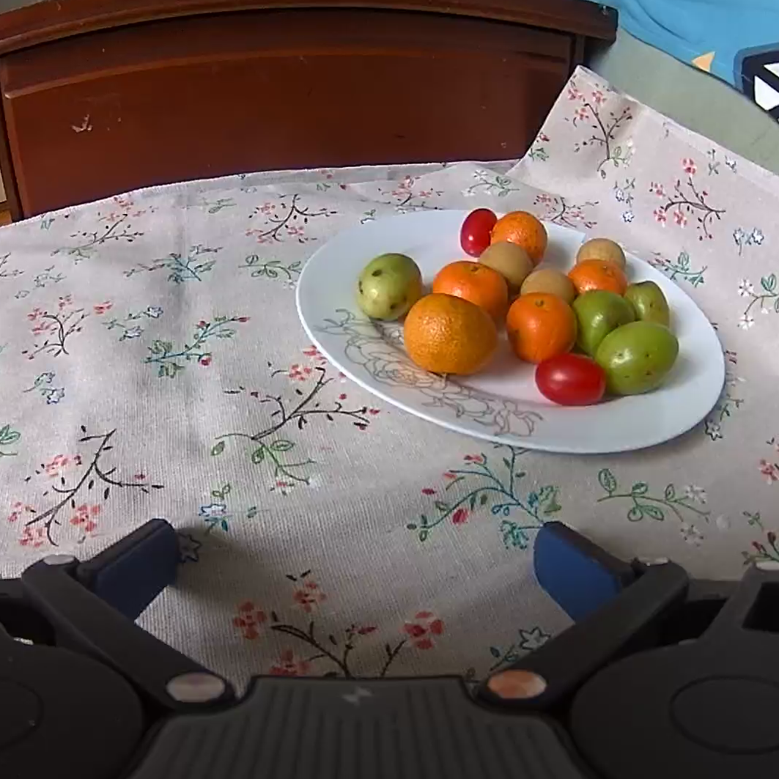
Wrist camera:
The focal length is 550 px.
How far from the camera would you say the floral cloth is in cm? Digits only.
21
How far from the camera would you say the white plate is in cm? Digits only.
19
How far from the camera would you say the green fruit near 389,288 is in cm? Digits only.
23
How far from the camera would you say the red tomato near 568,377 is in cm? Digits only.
19
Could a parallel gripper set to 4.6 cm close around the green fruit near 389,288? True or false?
true
